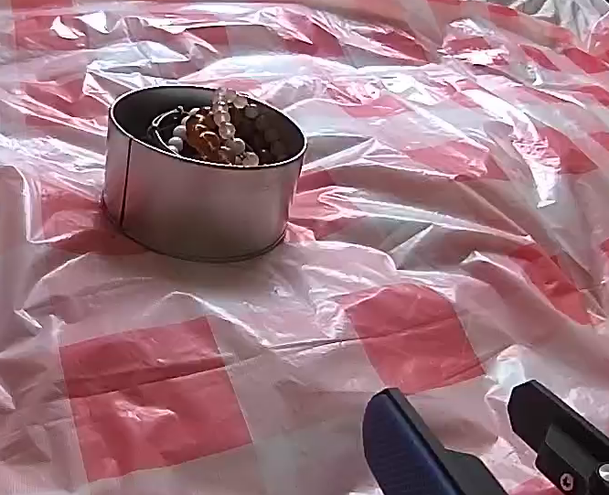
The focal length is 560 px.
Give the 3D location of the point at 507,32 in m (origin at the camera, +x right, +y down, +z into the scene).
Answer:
(0.277, -0.263, 0.657)

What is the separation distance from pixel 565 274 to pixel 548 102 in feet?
0.84

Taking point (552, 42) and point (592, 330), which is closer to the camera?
point (592, 330)

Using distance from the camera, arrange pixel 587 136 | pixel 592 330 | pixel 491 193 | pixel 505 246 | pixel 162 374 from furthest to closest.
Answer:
1. pixel 587 136
2. pixel 491 193
3. pixel 505 246
4. pixel 592 330
5. pixel 162 374

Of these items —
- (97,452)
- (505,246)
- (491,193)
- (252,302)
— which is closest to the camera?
(97,452)

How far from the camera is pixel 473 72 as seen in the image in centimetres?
55.6

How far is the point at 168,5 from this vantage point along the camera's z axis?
465mm

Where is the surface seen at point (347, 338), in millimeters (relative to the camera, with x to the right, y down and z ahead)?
(18, 36, 223)

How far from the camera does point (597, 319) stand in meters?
0.29

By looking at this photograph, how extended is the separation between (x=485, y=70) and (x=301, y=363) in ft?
1.55

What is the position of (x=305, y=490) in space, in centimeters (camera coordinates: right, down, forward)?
(0.4, 8.1, 17.9)

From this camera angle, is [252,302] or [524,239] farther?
[524,239]

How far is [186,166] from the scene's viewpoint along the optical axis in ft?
0.76

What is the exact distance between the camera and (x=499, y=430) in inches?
8.39

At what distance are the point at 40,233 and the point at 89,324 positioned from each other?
0.179 feet

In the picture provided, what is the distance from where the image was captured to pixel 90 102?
32.5 centimetres

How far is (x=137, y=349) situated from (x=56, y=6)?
0.38 metres

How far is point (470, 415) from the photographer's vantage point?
0.22 meters

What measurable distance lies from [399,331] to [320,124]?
18.0 cm

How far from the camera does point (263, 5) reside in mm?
501

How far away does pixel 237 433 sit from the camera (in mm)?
186

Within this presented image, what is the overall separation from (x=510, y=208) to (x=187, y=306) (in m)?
0.20

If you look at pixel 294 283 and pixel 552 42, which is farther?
pixel 552 42
